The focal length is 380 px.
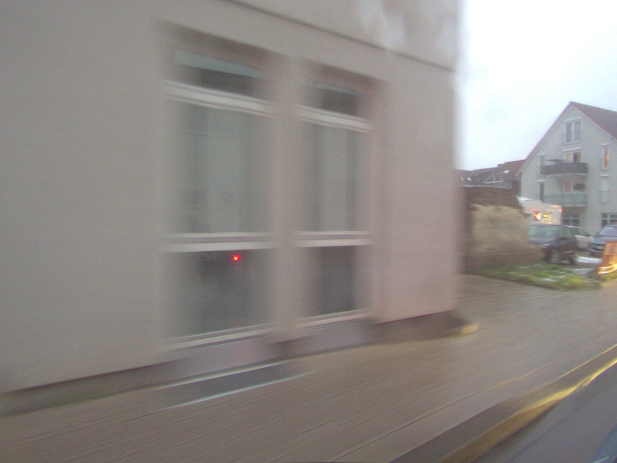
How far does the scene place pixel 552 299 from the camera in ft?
24.4

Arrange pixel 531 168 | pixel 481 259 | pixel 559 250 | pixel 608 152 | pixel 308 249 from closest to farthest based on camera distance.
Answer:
pixel 308 249 < pixel 481 259 < pixel 559 250 < pixel 608 152 < pixel 531 168

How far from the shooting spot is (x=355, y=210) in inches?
182

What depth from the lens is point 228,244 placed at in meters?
3.67

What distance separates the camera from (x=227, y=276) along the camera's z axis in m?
3.95

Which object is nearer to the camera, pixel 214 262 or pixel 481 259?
pixel 214 262

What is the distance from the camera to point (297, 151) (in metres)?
3.74

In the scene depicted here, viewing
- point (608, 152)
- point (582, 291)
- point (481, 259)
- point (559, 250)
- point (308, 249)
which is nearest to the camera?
point (308, 249)

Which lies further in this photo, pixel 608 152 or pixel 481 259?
pixel 608 152

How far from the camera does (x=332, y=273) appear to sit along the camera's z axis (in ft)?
14.5

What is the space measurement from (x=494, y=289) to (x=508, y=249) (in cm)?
336

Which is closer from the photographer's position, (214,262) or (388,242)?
(214,262)

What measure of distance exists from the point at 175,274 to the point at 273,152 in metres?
1.44

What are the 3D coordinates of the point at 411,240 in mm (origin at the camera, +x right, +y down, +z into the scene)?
(1243, 104, 4555)

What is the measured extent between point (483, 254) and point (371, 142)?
24.7 ft

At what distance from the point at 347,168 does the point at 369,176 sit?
28cm

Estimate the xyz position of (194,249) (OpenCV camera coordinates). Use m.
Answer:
(-1.03, 0.16, 3.51)

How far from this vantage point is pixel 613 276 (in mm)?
10968

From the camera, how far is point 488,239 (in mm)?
10623

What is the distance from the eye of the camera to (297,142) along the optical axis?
3.73m

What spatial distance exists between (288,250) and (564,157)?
41005 mm

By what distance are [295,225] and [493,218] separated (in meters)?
8.78

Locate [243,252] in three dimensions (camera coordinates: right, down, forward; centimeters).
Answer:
(-66, 20, 391)
